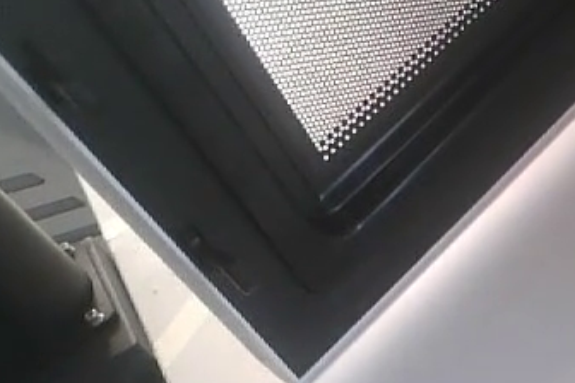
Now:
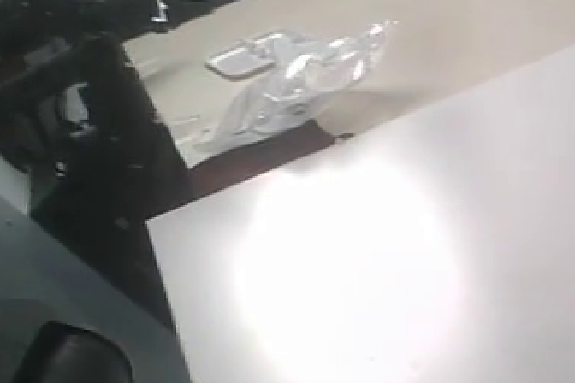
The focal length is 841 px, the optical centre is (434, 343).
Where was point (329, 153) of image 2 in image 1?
out of view
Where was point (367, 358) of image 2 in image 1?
hidden
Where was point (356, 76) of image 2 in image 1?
out of view
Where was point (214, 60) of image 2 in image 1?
out of view
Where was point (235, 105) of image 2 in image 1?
out of view
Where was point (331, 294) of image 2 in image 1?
hidden
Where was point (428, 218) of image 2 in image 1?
out of view
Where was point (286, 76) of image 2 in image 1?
out of view
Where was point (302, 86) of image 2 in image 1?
out of view
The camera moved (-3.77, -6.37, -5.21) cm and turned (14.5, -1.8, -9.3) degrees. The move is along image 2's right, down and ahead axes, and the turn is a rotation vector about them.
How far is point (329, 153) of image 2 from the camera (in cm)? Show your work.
Same point in image 1: out of view, so can't triangulate
Estimated depth ≈ 110.0 cm
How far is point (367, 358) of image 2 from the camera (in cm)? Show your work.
Same point in image 1: hidden, so can't triangulate
Estimated depth ≈ 66.7 cm
